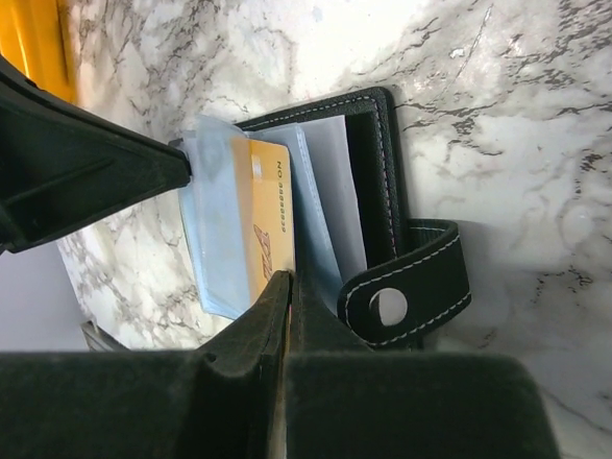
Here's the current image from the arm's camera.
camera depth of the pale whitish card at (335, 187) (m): 0.13
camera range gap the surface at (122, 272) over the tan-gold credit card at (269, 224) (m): 0.27
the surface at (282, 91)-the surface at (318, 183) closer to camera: surface at (318, 183)
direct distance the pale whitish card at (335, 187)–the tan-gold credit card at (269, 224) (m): 0.04
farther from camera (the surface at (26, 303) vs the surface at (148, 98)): surface at (26, 303)
